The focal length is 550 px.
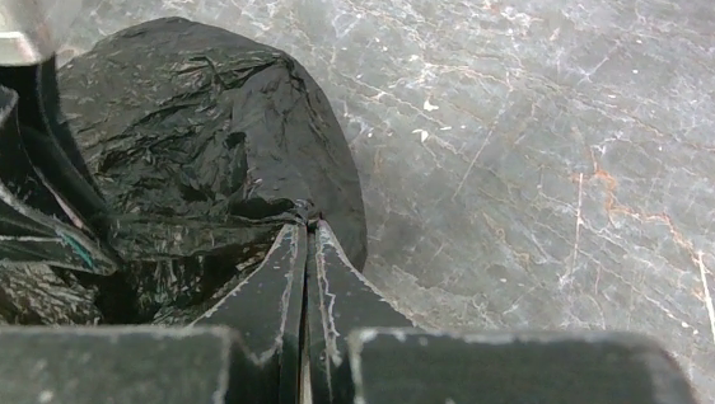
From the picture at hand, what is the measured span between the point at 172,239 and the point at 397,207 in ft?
0.613

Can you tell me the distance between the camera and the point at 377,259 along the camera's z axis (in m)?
0.409

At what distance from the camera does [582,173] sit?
408 mm

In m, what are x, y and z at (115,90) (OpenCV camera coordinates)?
(-0.141, -0.065, 0.306)

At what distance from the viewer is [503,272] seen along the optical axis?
397 millimetres

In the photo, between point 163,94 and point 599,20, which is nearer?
point 163,94

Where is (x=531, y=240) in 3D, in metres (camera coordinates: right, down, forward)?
(0.121, 0.027, 0.400)

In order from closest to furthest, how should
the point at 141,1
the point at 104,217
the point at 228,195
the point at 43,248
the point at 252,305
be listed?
the point at 252,305 < the point at 43,248 < the point at 104,217 < the point at 228,195 < the point at 141,1

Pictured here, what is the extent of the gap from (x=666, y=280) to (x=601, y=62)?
0.165 metres

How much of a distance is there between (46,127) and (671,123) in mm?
404

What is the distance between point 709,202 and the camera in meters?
0.393

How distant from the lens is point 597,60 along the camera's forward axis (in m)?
0.429

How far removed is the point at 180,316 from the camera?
0.871ft

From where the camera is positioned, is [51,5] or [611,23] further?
[611,23]

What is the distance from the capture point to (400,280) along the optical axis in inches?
15.91

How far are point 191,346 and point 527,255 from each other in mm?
387

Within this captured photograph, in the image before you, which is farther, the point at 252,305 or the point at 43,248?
the point at 43,248

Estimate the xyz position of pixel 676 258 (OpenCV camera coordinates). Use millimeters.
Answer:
(211, 37, 386)

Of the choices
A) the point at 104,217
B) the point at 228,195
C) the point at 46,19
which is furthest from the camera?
the point at 228,195

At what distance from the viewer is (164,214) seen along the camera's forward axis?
0.939 feet

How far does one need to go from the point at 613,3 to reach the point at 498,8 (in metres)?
0.087

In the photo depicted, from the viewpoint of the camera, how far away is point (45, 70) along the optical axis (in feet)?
0.591

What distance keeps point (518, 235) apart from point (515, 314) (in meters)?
0.055
